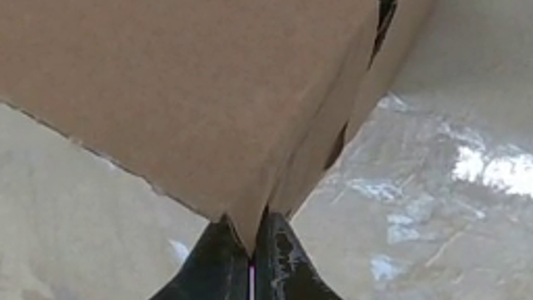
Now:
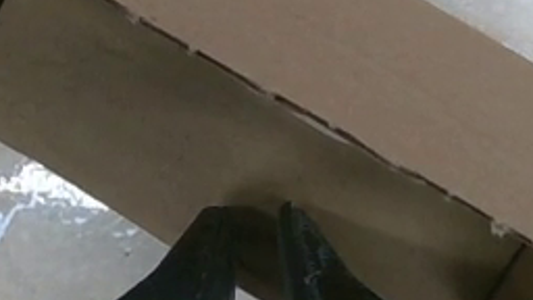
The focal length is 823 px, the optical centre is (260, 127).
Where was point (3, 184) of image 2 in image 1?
hidden
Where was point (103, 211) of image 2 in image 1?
hidden
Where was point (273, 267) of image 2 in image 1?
moved
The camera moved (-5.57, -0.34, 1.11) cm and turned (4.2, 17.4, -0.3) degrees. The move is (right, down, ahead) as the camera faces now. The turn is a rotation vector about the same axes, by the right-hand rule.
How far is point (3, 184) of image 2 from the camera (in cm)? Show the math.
Same point in image 1: hidden, so can't triangulate
Depth ≈ 26.1 cm
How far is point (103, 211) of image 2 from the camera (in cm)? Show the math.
Same point in image 1: hidden, so can't triangulate
Depth ≈ 25.9 cm
